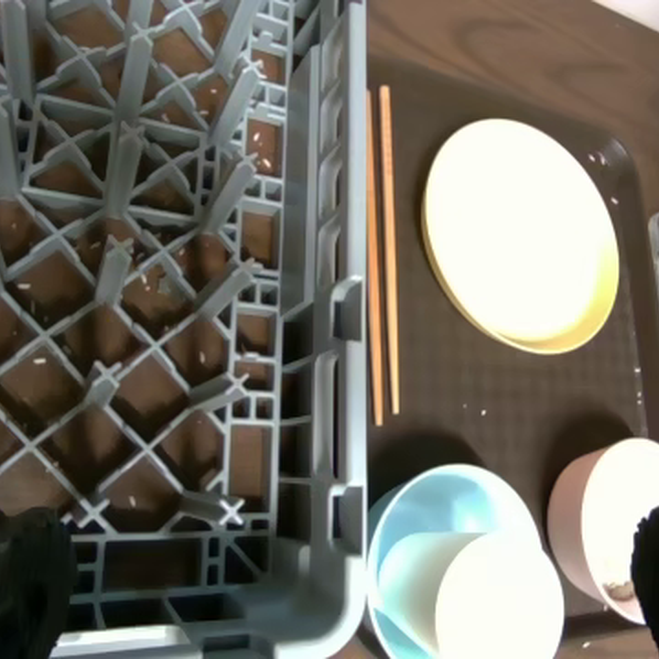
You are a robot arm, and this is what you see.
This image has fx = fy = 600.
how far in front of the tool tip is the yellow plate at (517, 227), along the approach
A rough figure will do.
Still 0.38 metres.

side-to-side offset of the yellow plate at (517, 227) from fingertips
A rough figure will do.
Roughly 0.13 metres to the right.

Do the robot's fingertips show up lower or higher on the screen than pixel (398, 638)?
The robot's fingertips are higher in the photo.

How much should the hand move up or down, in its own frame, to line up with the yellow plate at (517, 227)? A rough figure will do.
It's 0.06 metres down.

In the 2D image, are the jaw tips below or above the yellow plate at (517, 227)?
In the 2D image, the jaw tips are below the yellow plate at (517, 227).

